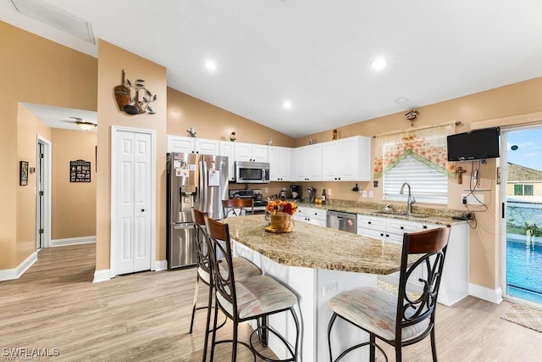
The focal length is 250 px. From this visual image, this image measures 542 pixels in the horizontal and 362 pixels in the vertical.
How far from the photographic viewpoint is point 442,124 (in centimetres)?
340

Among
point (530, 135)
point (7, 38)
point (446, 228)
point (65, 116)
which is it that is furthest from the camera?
point (65, 116)

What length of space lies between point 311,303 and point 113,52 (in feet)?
13.9

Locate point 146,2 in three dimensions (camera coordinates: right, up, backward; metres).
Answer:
(-1.37, 1.96, -2.72)

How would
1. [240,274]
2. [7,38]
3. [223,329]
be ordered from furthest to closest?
[7,38], [223,329], [240,274]

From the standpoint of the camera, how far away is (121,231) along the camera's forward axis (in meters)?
3.66

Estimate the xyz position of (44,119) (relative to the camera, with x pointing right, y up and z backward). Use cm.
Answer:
(-415, 113, -454)

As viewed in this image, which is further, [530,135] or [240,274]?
[530,135]

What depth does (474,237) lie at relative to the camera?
3.09 metres

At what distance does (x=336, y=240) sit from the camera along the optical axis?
179cm

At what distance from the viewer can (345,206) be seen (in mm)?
4871

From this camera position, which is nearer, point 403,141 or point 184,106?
point 403,141

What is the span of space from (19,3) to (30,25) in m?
0.58

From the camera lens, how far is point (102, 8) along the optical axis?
293cm

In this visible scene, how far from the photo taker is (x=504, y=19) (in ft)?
6.85

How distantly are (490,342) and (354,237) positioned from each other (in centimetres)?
167

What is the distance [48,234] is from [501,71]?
7894mm

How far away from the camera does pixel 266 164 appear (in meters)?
5.30

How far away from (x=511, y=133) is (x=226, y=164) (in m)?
3.95

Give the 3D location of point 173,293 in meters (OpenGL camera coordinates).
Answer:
(-1.23, -1.41, -3.10)

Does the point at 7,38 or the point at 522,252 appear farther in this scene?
the point at 7,38

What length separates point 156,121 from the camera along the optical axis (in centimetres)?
391

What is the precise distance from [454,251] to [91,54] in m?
6.11
